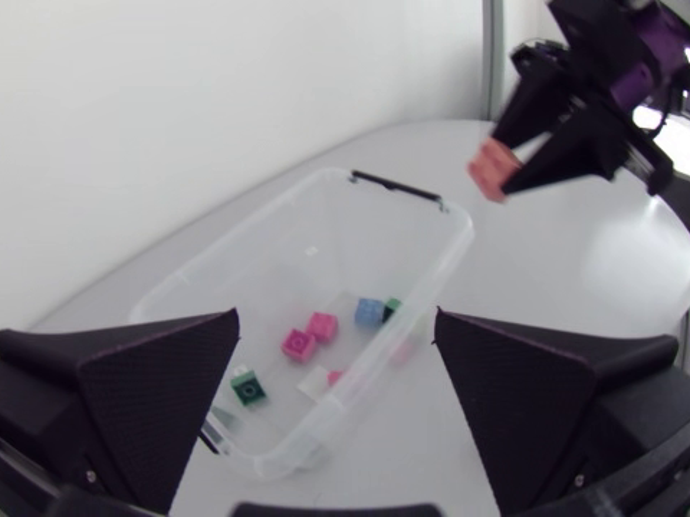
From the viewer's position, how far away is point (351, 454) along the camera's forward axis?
301 millimetres

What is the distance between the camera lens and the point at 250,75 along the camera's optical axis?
0.575m

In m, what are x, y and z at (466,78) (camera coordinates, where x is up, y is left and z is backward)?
(0.727, -0.506, -1.120)

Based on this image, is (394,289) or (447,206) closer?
(447,206)

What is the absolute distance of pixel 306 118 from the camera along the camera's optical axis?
0.728 m

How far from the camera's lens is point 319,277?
42.0cm

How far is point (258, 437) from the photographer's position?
32.1 cm

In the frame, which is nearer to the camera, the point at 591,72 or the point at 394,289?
the point at 591,72

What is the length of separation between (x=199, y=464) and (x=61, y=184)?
51.2 centimetres

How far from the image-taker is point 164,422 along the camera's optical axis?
0.210 ft

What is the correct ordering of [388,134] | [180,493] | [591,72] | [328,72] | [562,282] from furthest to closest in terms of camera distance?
[388,134] > [328,72] > [562,282] > [180,493] > [591,72]

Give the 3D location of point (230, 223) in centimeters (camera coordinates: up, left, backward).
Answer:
(6.9, 23.0, -62.4)

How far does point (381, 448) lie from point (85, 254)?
24.37 inches

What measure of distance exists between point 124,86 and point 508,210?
0.746 metres

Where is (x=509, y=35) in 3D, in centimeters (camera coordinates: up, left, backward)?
(109.6, -84.2, -119.4)

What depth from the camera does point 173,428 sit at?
67 millimetres

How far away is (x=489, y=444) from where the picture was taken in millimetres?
76

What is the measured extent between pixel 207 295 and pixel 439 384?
0.892ft

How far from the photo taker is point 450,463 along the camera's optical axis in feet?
0.917

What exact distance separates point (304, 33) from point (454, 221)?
58.8 centimetres

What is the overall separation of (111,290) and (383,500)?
57.5 centimetres

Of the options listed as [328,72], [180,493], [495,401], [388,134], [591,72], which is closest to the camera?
[495,401]

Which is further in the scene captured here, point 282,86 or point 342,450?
point 282,86
